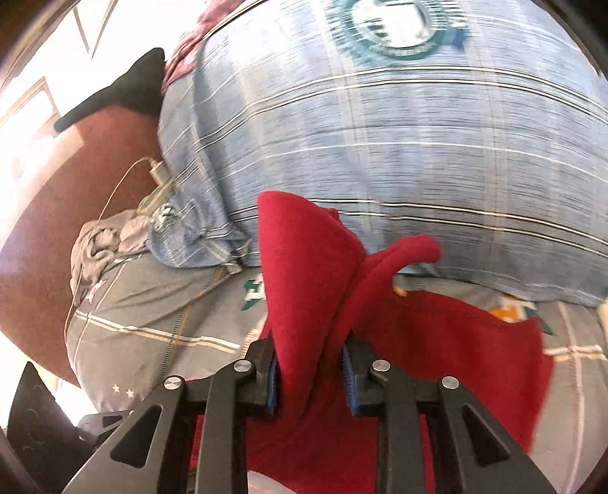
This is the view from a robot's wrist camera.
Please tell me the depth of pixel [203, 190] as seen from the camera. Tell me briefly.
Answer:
It's about 16.0 inches away.
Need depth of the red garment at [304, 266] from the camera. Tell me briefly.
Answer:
It's roughly 3.5 inches from the lens.
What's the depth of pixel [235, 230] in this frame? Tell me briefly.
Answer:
16.1 inches, roughly.
